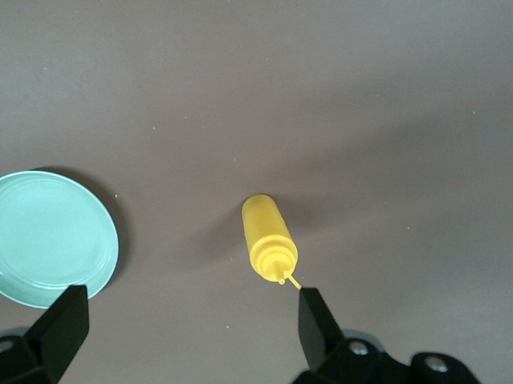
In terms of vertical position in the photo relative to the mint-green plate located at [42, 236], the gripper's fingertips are further down.
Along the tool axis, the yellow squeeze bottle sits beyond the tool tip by 17.9 cm.
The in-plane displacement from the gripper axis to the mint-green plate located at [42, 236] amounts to 23.0 cm left and 7.6 cm down.
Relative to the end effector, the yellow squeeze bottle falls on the right.
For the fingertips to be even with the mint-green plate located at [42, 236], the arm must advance 32.0 cm.
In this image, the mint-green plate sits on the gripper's left.
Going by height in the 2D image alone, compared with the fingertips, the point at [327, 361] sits lower.
